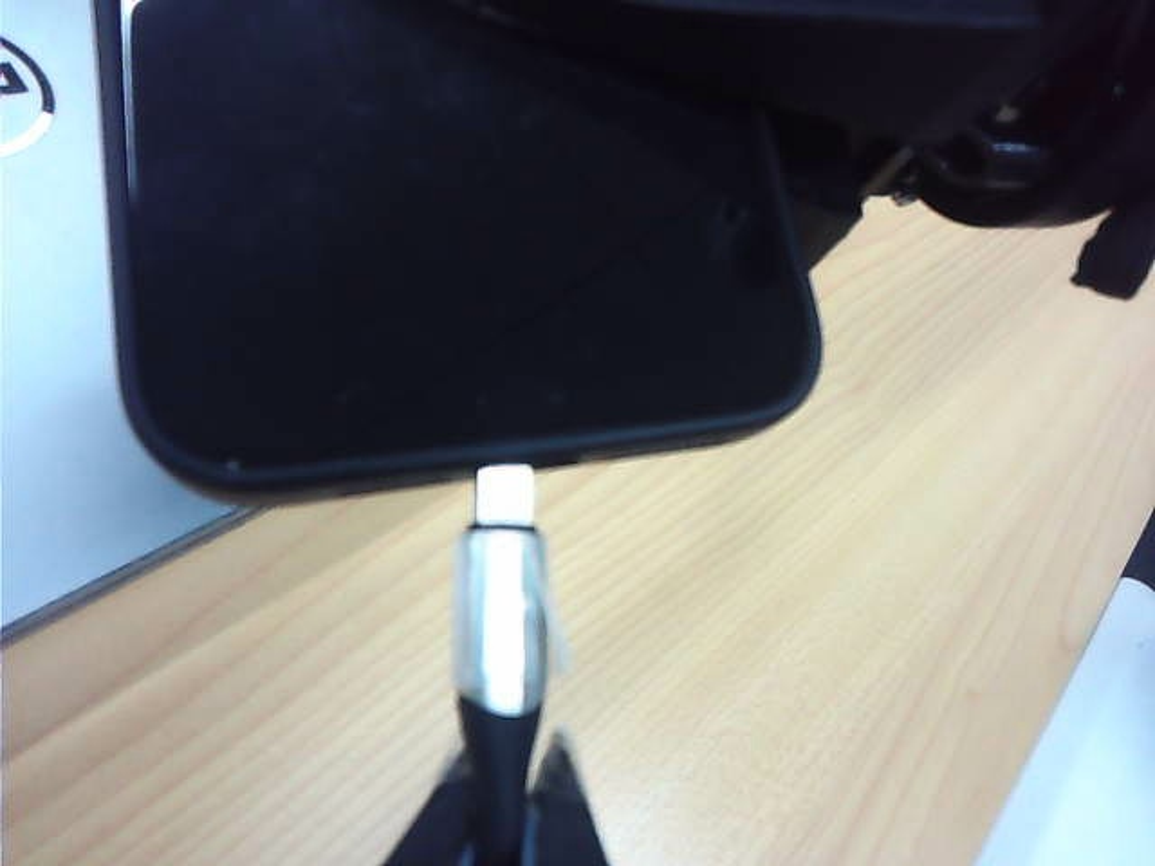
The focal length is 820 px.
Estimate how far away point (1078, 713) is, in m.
0.300
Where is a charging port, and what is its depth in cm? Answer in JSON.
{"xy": [508, 455], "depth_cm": 8.6}
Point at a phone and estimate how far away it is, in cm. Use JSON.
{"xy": [453, 224], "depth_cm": 9.1}
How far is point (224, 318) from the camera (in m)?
0.082
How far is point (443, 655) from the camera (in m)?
0.197
